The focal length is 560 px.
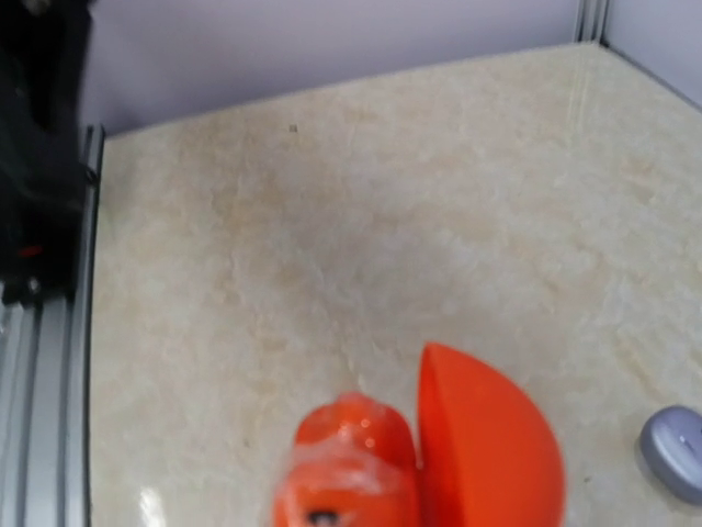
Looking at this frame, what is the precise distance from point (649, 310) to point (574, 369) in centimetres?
9.0

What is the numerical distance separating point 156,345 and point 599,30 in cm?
78.9

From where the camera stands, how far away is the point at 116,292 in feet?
1.495

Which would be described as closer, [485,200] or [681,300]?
[681,300]

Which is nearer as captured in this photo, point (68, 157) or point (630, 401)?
point (68, 157)

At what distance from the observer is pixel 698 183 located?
0.506 m

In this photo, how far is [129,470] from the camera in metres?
0.337

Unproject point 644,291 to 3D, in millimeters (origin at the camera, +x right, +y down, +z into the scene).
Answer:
(237, 22, 412)

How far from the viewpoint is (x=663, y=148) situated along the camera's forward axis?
1.813 ft

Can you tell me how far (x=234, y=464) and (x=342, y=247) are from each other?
20.8 centimetres

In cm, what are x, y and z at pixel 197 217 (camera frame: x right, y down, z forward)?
(-14.0, -4.4, 52.2)

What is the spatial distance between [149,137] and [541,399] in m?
0.527

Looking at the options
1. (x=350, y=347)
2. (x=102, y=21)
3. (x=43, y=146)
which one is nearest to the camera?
(x=43, y=146)

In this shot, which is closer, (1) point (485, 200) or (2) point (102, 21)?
(1) point (485, 200)

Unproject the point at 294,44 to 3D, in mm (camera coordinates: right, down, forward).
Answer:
(-67, -286, 700)

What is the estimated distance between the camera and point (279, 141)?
24.05 inches

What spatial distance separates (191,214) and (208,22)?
27.7cm

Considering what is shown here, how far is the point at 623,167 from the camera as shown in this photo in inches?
20.95

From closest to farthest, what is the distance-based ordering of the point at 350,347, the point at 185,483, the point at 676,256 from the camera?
the point at 185,483 → the point at 350,347 → the point at 676,256

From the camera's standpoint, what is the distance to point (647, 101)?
2.063 feet

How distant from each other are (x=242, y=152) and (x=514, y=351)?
367 mm

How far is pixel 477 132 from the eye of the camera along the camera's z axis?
594mm

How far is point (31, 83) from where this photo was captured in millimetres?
123
